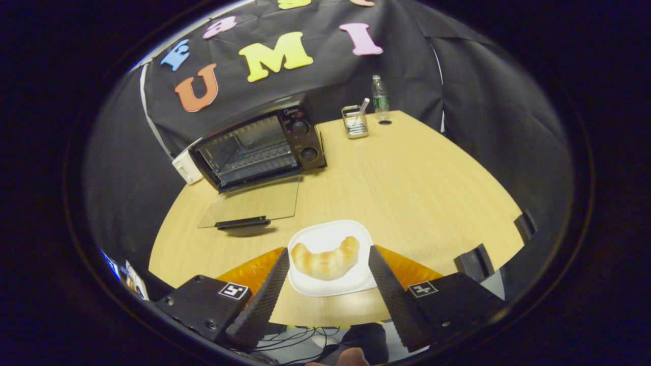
1. Now find how far pixel x=408, y=230 is from the croissant at pixel x=325, y=262. In centimeters, please. Answer in JSON.
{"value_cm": 14.4}
2. Is it more than 41 centimeters from the camera to the white plate at pixel x=330, y=234? Answer in JSON.
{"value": false}
3. In this picture, how far from the camera is the croissant at pixel x=325, y=262? In centimeters, please. Answer in JSON.
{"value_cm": 20.6}
